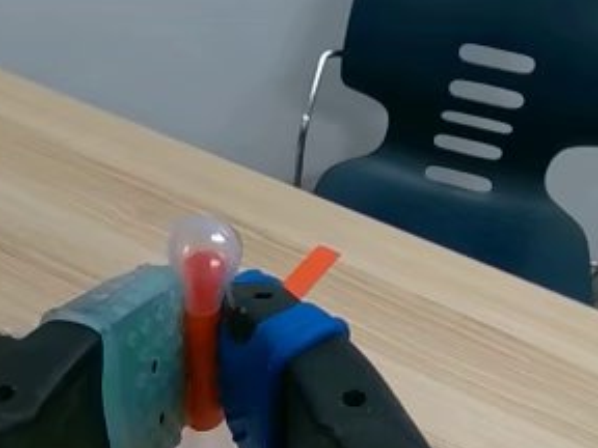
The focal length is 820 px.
Query: How far does the camera sit from the point at 183,23, in meters?
Result: Roughly 1.27 metres from the viewpoint.
Query: How far is the point at 306,88 from where the picture was taken, in meters?
Result: About 1.38 metres from the camera.
Query: Depth order question: does the point at 264,77 come after the point at 354,268 going away from the camera?
Result: Yes
